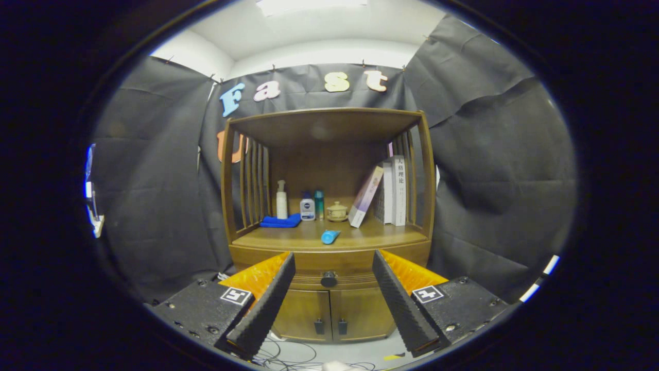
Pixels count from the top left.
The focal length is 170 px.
real distance the lidded cup near (337, 211) to the spot at pixel (307, 118)	15.4 in.
the spot at pixel (249, 89) observed depth	42.3 in.
viewer distance to the spot at pixel (422, 275)	3.4 in.
folded blue cloth pixel	(281, 222)
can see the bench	No.
depth of the brown wooden cabinet near (329, 247)	14.6 in.
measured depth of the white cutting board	Not in this picture.
